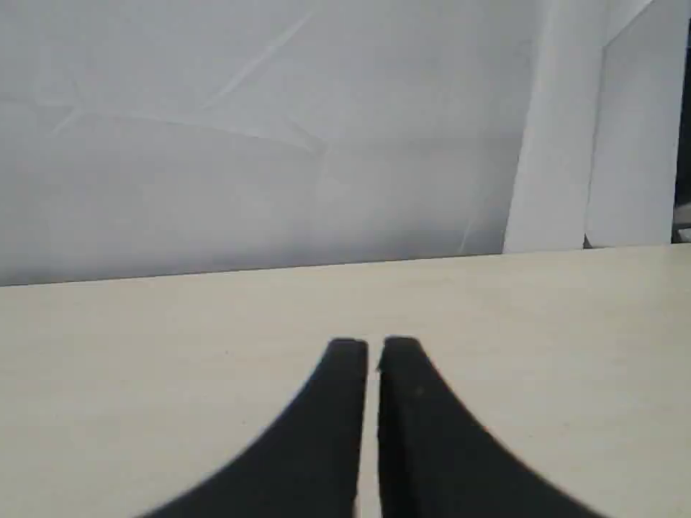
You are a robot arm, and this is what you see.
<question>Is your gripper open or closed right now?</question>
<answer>Closed, or very nearly closed</answer>
<question>the spot at (414, 239) or the spot at (213, 360) nearer to camera</question>
<answer>The spot at (213, 360).</answer>
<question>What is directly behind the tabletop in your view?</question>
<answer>A plain, slightly creased sheet stands behind the tabletop.</answer>
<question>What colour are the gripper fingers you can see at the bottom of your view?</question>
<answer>Black or dark grey</answer>
